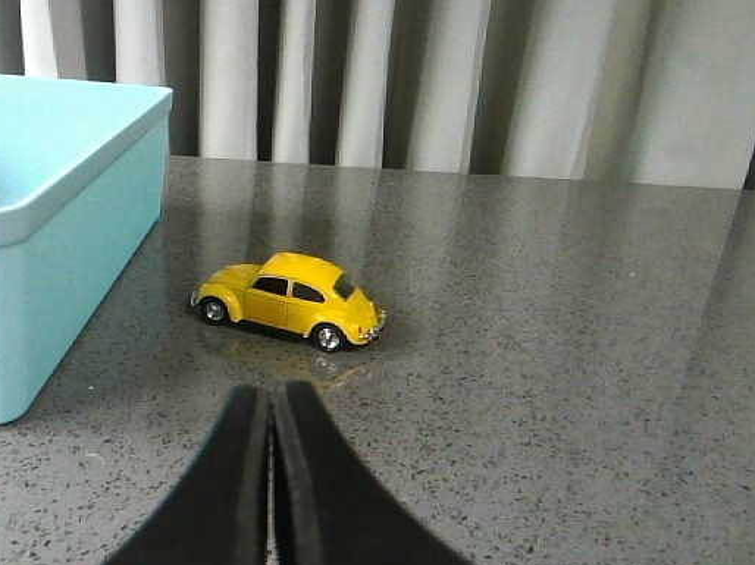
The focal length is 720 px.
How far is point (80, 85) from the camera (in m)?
0.561
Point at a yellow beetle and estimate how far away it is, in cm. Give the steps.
Pixel: (298, 294)
Edges: (210, 277), (384, 319)
Apparent size = sqrt((384 - 210)^2 + (319 - 277)^2) = 179 px
Real size ≈ 10.7 cm
Distance = focal length * real size / apparent size = 720 * 10.7 / 179 = 43.0 cm
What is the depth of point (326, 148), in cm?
79.7
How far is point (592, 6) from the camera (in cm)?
70.8
